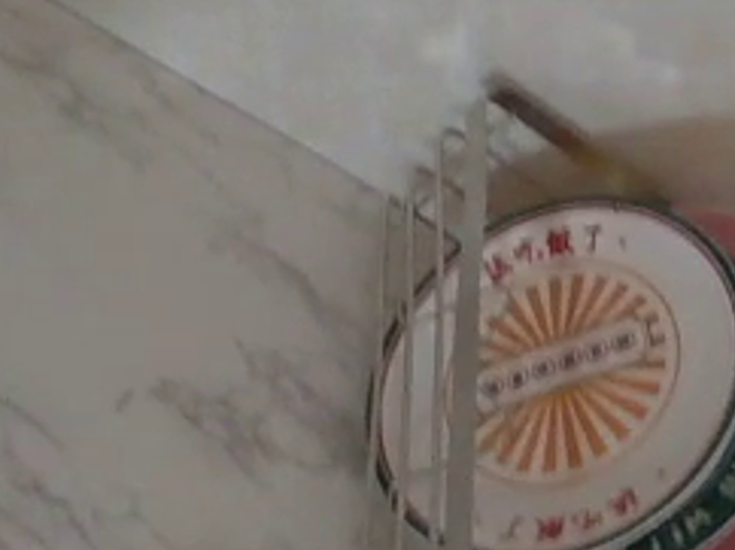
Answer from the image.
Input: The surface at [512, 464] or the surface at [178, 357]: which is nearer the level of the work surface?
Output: The surface at [178, 357]
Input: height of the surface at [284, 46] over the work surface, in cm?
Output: Approx. 5.1 centimeters
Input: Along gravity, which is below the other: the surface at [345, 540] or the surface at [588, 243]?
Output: The surface at [345, 540]
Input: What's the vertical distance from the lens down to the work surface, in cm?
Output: Approx. 40.1 centimeters
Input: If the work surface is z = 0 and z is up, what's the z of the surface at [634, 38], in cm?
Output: Approx. 17.2 centimeters
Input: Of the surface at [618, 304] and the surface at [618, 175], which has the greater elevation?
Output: The surface at [618, 304]
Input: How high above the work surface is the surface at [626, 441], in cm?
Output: Approx. 12.4 centimeters
